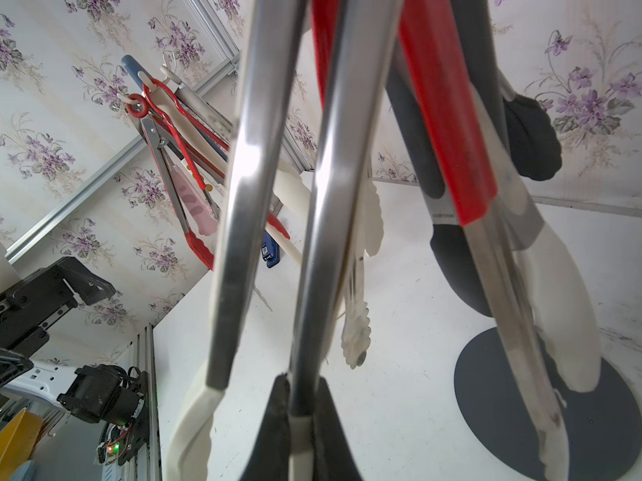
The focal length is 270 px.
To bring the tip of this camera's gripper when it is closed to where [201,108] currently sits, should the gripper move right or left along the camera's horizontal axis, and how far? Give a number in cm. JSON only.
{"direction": "left", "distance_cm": 13.2}

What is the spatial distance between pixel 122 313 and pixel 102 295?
0.614 metres

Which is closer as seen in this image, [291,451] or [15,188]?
[291,451]

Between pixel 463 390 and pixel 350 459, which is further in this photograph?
pixel 463 390

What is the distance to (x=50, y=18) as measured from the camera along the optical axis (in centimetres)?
56.9

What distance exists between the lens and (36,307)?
288mm

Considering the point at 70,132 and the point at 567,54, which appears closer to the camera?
the point at 567,54

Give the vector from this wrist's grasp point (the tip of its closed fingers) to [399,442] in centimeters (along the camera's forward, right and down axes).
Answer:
(22.5, 9.6, 16.7)

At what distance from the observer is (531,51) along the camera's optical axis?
363 millimetres

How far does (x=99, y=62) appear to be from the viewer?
635mm

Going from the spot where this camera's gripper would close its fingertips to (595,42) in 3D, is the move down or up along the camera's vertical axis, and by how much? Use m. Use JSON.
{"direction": "up", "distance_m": 0.254}

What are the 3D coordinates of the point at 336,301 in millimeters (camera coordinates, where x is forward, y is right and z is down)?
(80, 4, 17)

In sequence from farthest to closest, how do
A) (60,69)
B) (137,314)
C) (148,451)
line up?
1. (137,314)
2. (60,69)
3. (148,451)

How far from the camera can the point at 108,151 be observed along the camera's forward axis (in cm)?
69.0

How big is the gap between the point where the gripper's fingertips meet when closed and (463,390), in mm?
302

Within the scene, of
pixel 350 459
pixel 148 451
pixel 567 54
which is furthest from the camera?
pixel 148 451

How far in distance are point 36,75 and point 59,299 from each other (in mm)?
610

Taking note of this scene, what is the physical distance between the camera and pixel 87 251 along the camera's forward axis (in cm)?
71.7

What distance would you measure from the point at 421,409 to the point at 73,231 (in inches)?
35.48

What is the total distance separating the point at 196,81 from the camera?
2.504 ft

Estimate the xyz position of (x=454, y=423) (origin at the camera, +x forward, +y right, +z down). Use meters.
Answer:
(0.309, 0.144, 0.187)

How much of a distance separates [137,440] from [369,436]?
1.605 ft

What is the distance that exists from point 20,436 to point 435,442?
1.107 meters

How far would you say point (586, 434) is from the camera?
25.8 cm

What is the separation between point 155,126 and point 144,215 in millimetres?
590

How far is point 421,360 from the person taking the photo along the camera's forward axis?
14.45 inches

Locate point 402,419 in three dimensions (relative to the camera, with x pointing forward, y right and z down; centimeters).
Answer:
(33.5, 9.6, 20.1)
